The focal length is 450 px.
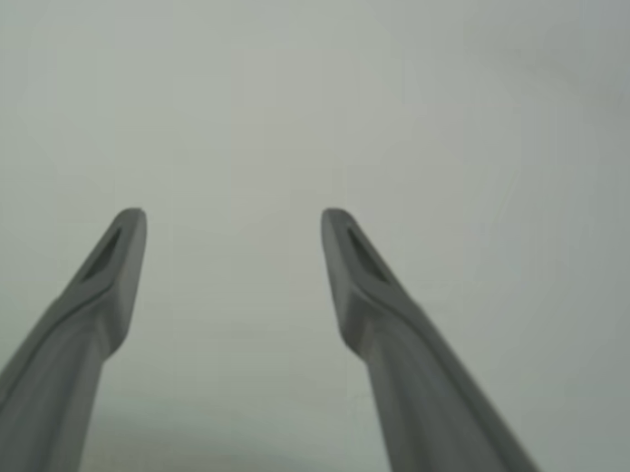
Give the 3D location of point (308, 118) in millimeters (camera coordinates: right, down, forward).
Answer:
(-8, -129, 482)

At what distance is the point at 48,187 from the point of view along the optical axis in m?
0.46

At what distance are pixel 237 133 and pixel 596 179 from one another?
1.321 feet

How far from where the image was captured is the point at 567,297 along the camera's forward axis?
59.1 cm

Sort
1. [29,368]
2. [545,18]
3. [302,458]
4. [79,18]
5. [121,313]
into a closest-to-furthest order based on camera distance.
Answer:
[29,368] → [121,313] → [79,18] → [545,18] → [302,458]

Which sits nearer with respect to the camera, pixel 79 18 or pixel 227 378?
pixel 79 18

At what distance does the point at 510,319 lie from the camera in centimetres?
59.0

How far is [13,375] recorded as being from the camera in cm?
6.1

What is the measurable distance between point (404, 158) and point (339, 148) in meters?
0.07

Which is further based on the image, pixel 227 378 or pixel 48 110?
pixel 227 378

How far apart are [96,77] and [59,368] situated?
18.02 inches

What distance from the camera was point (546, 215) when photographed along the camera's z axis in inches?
21.84

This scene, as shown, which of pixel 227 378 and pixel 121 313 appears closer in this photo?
pixel 121 313

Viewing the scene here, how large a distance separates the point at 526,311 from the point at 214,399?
0.39 metres

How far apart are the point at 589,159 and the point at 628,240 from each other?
0.11 meters

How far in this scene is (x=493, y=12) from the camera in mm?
477

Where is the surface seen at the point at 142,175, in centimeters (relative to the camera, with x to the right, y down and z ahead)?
(-19.3, -6.8, 47.2)

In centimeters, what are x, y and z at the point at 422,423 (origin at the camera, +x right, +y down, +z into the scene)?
(1.5, 2.7, 7.1)

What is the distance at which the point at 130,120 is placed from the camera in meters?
0.45

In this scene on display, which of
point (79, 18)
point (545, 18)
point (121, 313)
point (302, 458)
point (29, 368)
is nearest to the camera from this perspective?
point (29, 368)

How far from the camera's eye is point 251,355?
1.825ft

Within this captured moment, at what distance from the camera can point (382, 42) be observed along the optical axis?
0.47m

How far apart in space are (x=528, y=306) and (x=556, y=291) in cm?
3.6
